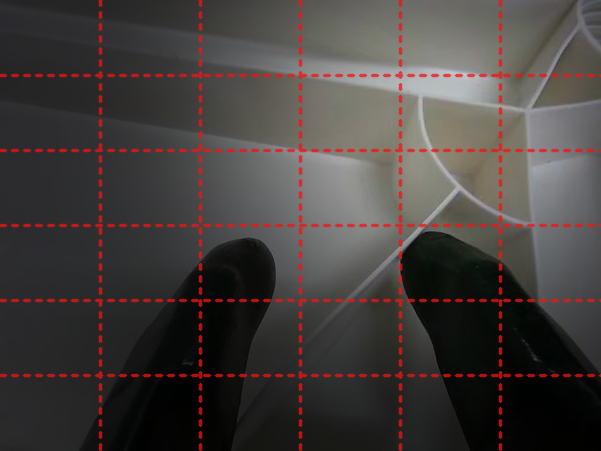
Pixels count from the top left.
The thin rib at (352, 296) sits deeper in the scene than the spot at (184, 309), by 4 centimeters.
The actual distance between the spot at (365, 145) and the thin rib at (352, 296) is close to 6 centimeters.
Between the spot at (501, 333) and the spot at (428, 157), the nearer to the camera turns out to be the spot at (501, 333).
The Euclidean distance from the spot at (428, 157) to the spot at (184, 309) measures 8 centimeters.
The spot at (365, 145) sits 13 centimeters from the camera.
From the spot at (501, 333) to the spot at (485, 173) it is 7 centimeters.
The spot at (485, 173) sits 12 centimeters from the camera.
